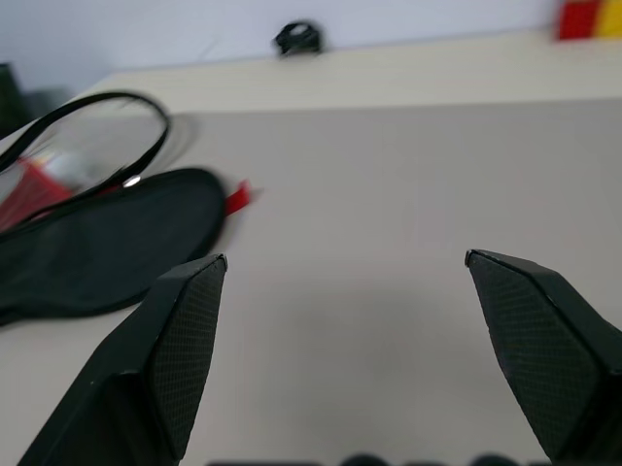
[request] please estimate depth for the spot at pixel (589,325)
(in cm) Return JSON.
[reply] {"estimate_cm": 6.5}
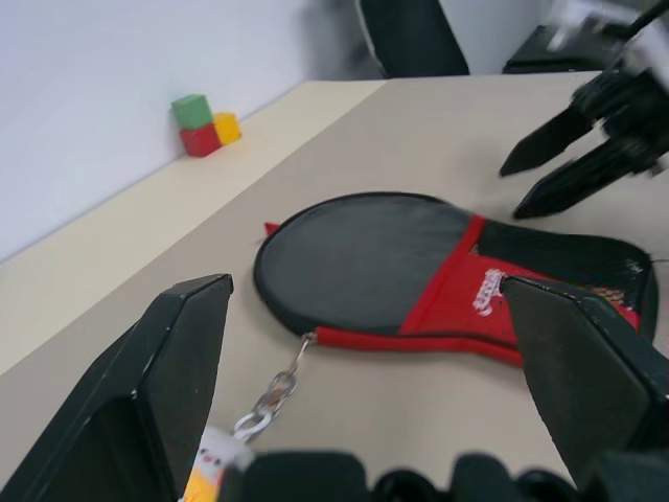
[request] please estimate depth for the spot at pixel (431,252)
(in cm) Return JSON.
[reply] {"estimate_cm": 33.1}
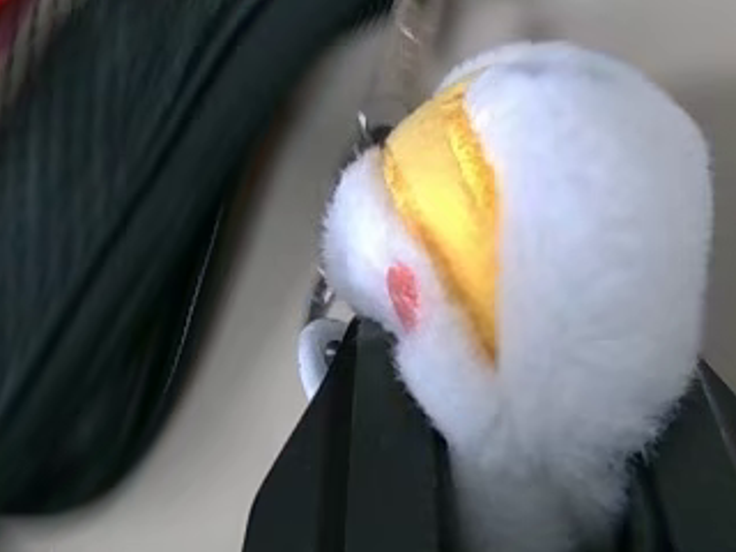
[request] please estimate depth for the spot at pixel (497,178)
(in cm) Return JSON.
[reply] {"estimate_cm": 6.6}
